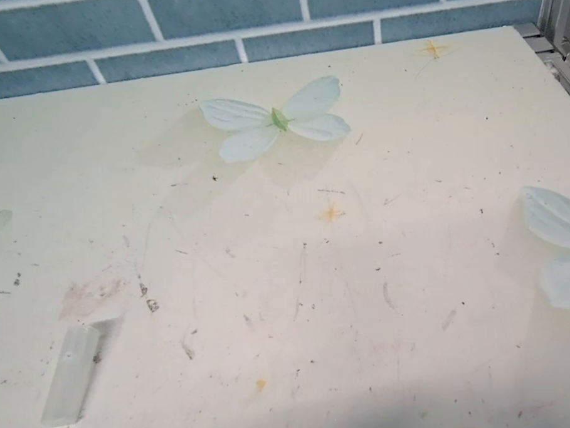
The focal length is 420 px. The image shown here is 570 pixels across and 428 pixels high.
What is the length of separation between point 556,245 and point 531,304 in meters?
0.042

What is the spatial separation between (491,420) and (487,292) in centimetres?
6.3

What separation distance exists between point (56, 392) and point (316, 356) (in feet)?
0.383

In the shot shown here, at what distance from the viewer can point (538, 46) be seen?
383 millimetres

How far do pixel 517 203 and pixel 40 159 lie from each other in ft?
1.056

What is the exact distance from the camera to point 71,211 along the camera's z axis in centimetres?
30.6

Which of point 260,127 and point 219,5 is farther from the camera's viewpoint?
point 219,5

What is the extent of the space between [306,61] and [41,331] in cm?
27.1

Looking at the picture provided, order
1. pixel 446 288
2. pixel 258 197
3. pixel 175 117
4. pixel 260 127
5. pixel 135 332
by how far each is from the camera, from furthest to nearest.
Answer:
pixel 175 117 → pixel 260 127 → pixel 258 197 → pixel 135 332 → pixel 446 288

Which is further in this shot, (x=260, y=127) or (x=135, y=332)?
(x=260, y=127)

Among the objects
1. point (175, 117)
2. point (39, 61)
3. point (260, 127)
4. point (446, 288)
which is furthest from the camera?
point (39, 61)

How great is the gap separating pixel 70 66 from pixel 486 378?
422mm

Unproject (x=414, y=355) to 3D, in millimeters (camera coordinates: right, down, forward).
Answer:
(58, 60, 180)

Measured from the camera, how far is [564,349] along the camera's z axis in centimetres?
16.2

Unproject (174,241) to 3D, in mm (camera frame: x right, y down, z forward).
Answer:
(-60, 17, 268)

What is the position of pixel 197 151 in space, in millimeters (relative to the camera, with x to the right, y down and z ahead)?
(-55, -37, 327)

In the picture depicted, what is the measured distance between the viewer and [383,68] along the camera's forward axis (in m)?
0.367

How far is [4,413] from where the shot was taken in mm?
213

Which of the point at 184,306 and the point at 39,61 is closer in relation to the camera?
the point at 184,306

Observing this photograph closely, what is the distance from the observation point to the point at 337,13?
41.0 cm

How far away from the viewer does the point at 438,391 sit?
0.541ft

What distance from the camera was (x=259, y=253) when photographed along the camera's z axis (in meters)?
0.245

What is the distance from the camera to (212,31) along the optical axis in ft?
1.390
